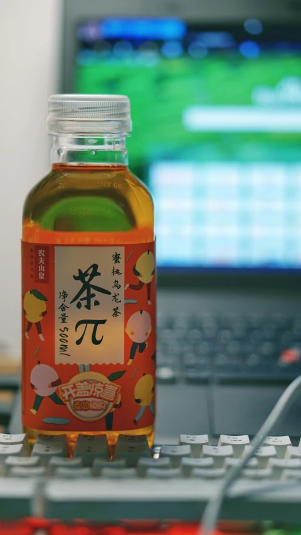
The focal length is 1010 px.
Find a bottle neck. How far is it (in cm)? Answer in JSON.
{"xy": [89, 149], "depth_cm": 52.6}
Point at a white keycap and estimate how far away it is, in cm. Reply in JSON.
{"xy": [131, 453], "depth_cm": 47.2}
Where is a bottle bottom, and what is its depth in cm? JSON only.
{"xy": [75, 434], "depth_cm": 49.9}
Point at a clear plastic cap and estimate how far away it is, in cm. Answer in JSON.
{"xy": [88, 114], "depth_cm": 50.5}
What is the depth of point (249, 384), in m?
0.69
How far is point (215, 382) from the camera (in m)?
0.70
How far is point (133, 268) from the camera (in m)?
0.50
